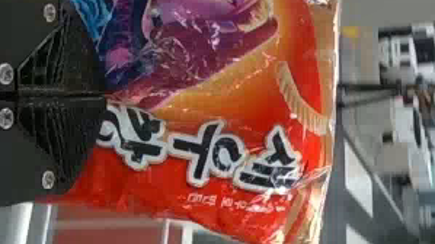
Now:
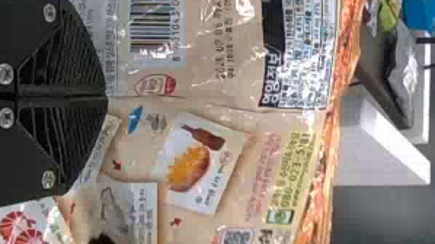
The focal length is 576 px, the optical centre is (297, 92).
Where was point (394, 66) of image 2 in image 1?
hidden
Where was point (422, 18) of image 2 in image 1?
hidden
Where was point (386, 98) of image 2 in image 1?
hidden
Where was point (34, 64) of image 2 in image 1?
on the gripper
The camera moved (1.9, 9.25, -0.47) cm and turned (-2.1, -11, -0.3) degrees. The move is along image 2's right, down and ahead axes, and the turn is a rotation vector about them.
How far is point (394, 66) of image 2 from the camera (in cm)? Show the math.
Match in image 1: hidden, so can't triangulate
Depth ≈ 142.9 cm
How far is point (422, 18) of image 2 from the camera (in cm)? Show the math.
Match in image 1: hidden, so can't triangulate
Depth ≈ 160.6 cm
